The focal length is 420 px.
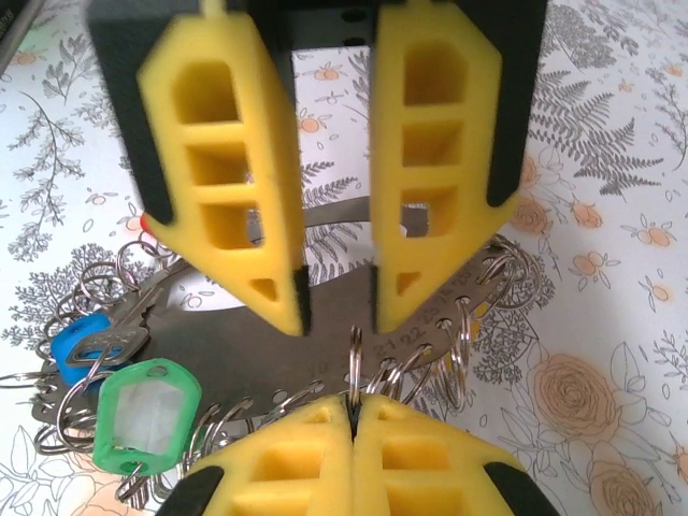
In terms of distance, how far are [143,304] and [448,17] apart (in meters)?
0.174

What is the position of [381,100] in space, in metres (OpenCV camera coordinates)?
(0.006, -0.026, 0.070)

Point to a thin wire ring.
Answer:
(352,363)

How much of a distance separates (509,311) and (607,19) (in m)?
0.361

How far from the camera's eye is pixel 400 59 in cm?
6.7

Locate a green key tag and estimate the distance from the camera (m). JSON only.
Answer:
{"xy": [140, 414], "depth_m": 0.099}

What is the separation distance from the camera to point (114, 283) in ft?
0.640

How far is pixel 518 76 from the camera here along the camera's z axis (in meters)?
0.069

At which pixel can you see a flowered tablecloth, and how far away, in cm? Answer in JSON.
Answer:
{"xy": [602, 215], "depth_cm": 25.5}

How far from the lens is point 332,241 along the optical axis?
0.222 metres

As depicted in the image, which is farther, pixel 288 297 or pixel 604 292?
pixel 604 292

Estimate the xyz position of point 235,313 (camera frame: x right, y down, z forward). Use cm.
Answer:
(-5.0, 2.5, 18.8)

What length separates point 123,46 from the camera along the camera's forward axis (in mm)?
67

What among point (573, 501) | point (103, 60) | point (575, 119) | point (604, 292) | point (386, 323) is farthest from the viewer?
point (575, 119)

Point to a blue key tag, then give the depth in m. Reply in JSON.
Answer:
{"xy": [77, 340], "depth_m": 0.145}

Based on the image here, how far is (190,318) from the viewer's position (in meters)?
0.186

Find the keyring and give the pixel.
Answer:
(269,360)

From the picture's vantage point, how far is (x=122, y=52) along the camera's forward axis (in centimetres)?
6.7

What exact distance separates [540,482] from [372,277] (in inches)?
5.51

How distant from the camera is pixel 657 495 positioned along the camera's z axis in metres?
0.171

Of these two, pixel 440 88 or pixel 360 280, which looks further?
pixel 360 280

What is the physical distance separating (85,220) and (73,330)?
0.273 feet
